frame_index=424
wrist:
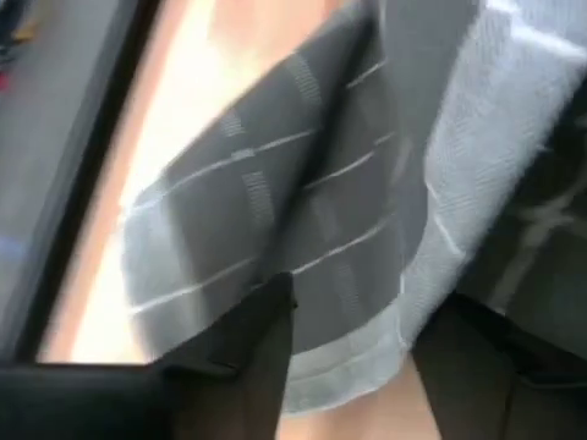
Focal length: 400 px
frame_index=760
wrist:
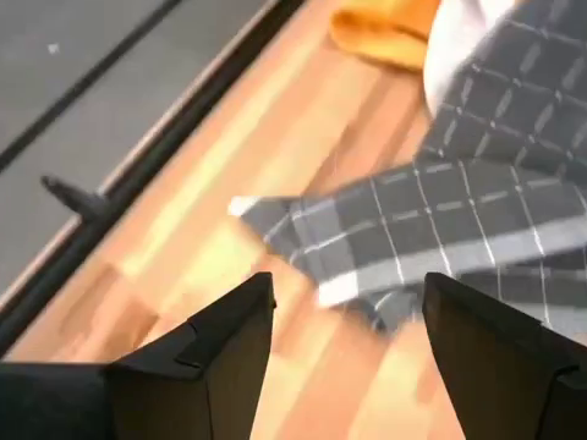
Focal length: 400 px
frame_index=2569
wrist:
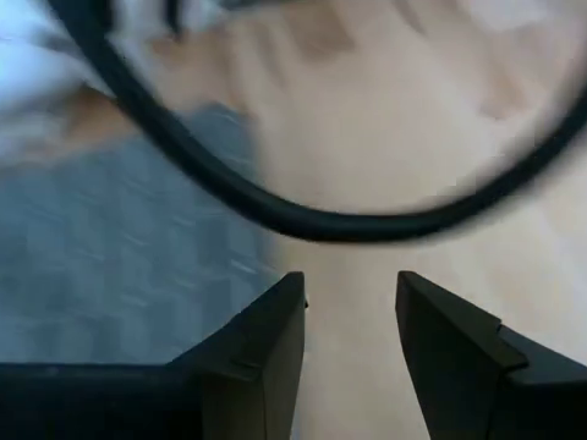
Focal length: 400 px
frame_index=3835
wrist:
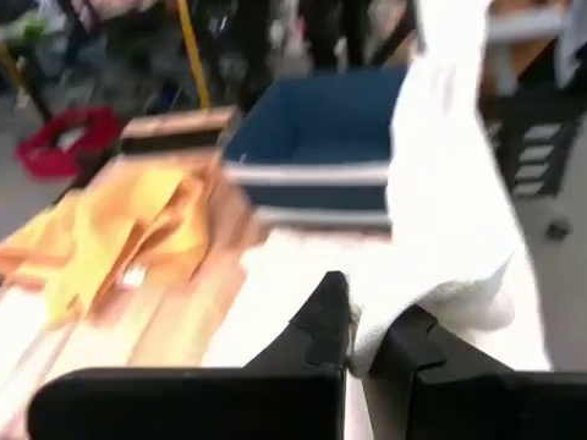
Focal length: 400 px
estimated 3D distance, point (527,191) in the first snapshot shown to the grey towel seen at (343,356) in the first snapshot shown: 68 millimetres
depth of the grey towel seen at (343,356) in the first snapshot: 115 millimetres
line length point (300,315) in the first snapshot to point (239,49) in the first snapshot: 166 millimetres
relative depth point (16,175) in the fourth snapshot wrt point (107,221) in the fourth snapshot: 2206 millimetres
